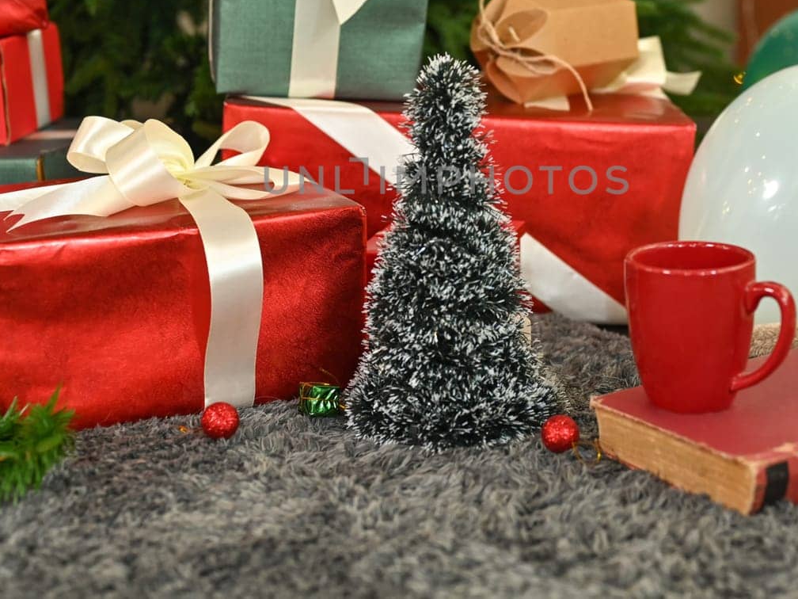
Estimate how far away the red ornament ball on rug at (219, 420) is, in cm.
92.7
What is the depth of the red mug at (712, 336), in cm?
82.0
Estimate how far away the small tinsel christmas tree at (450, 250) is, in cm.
91.3
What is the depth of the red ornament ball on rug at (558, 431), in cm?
89.3
